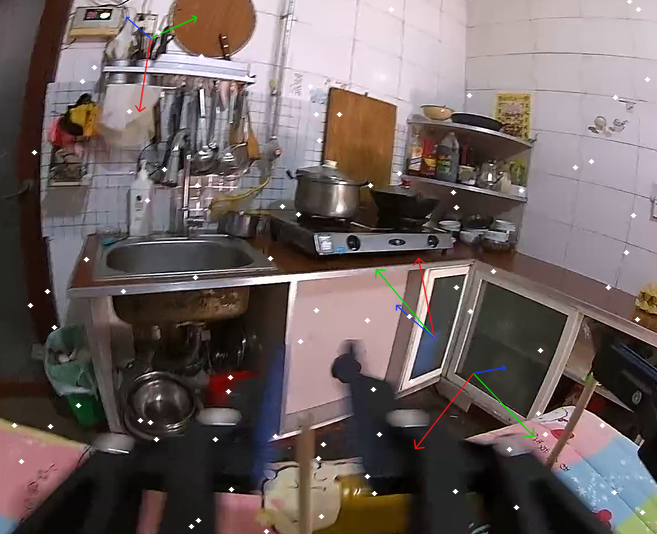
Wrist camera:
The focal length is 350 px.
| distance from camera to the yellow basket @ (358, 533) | 145 millimetres |
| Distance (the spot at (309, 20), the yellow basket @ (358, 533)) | 1751 millimetres |
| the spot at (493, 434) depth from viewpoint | 396 millimetres |
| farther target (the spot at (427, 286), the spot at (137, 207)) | the spot at (427, 286) |
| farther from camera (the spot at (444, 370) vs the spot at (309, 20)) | the spot at (444, 370) |
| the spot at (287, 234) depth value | 1251 millimetres |
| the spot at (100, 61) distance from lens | 925 millimetres |
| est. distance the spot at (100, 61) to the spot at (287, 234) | 1012 millimetres |
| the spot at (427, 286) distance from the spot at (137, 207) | 1169 millimetres |
